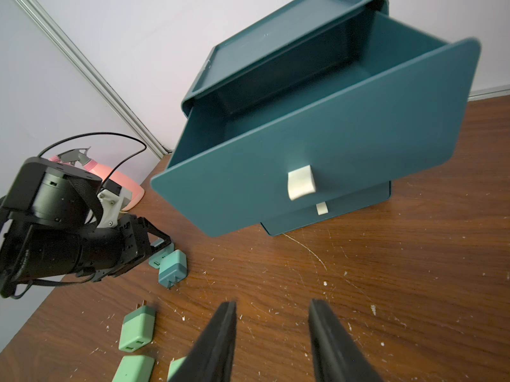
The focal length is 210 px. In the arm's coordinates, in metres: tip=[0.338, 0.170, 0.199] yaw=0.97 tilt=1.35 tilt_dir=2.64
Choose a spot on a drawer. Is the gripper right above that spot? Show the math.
Drawer: pixel (350, 104)
Going straight down, the gripper lands: below the image
Offset right in the image ≈ 0.067 m
Offset up in the image ≈ 0.076 m
Image right, in the arm's axes = (cos(yaw), sin(yaw)) = (cos(0.97), sin(0.97)) = (0.565, 0.825)
Image up, in the arm's axes = (-sin(yaw), cos(yaw)) = (-0.825, 0.565)
Move = offset right * image right + offset up * image up = 0.067 * (0.565, 0.825) + 0.076 * (-0.825, 0.565) = (-0.025, 0.098) m
New position = tip + move = (0.338, 0.170) + (-0.025, 0.098) = (0.313, 0.268) m
Length of the move = sqrt((-0.025)^2 + 0.098^2) = 0.101 m
Lined up (within 0.02 m)? 0.101 >= 0.02, so no
